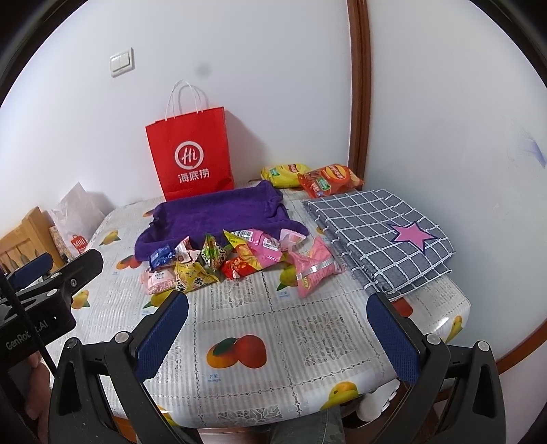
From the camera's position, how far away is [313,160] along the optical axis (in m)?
0.763

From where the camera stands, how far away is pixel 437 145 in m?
0.393

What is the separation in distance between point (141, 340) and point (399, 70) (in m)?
0.752

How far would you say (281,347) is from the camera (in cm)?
26.0

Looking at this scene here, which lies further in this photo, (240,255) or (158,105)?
(158,105)

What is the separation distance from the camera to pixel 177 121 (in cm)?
46.7

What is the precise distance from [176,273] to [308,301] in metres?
0.233

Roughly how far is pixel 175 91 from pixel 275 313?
672mm

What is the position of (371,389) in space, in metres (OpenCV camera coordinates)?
(0.129, 0.216, 0.210)

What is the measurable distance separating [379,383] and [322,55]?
2.850ft

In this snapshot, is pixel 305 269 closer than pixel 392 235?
Yes

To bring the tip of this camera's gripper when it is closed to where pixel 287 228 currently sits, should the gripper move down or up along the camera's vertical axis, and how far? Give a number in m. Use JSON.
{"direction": "up", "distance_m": 0.045}

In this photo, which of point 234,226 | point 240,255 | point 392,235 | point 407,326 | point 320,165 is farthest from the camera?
point 320,165

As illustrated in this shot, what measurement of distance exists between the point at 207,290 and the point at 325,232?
0.269 meters

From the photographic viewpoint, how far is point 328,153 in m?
0.756

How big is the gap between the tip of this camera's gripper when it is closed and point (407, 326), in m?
0.079

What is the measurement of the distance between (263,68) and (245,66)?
57 mm

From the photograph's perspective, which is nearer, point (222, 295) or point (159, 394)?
point (159, 394)

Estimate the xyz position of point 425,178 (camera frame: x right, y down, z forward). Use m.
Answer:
(0.411, -0.152, 0.470)

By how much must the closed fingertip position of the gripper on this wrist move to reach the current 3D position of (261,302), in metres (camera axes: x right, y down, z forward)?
(-0.028, 0.074, 0.193)

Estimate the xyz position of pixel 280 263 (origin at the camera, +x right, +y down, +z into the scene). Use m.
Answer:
(0.005, 0.059, 0.398)

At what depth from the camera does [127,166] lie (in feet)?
1.930

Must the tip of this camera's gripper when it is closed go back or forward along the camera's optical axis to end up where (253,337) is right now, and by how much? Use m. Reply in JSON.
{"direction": "forward", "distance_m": 0.145}

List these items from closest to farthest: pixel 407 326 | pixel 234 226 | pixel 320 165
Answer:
pixel 407 326 → pixel 234 226 → pixel 320 165

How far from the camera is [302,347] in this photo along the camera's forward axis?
0.260m

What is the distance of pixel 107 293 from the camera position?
0.327 meters

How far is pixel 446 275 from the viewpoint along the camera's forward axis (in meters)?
0.333
